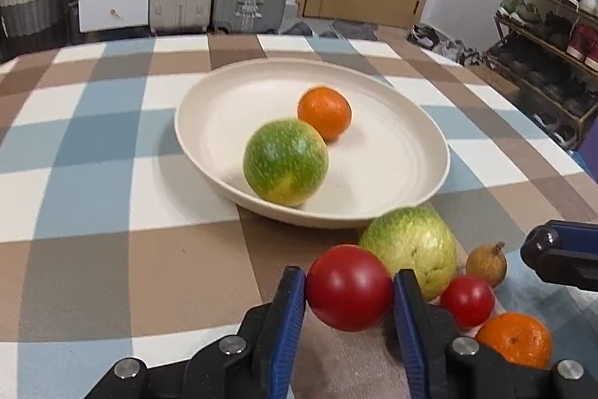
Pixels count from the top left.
Q: is the red fruit at [347, 289] over 5 cm wide
(a) No
(b) Yes
A: a
Q: 8 cm of clearance, enough for the large green fruit at [286, 159]?
(a) No
(b) Yes
A: b
Q: distance from the plate at [388, 162] to the red fruit at [347, 289]?
(a) 16.6 cm
(b) 25.1 cm
A: a
Q: What's the camera depth reading for the large green fruit at [286, 159]?
(a) 10.8 cm
(b) 17.5 cm
(c) 28.3 cm
A: b
Q: depth from camera for the plate
(a) 13.1 cm
(b) 18.8 cm
(c) 26.9 cm
A: c
